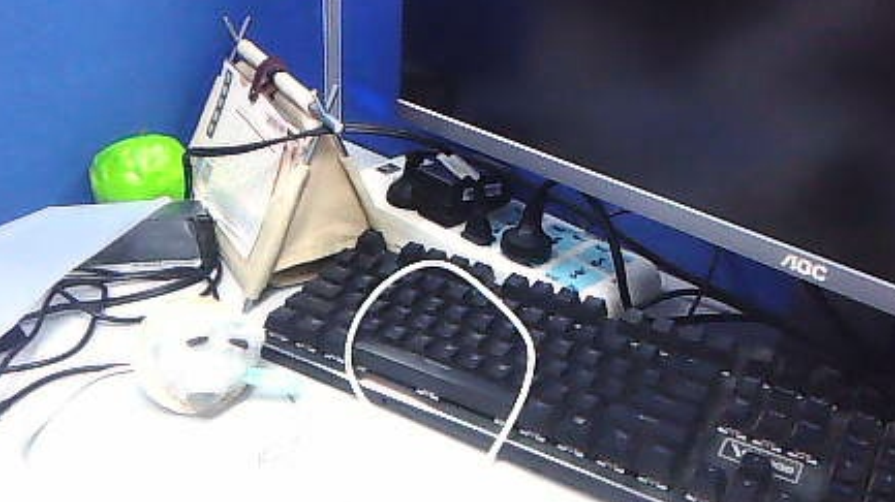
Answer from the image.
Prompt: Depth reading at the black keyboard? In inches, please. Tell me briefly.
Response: Somewhere near 20.5 inches.

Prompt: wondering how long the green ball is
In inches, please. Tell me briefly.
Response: Estimated 2.9 inches.

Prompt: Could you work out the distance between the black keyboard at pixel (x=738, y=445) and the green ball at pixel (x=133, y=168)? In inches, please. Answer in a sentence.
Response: It's about 19.2 inches.

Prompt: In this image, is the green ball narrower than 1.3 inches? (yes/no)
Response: no

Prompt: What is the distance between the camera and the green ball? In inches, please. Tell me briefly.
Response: Approximately 29.3 inches.

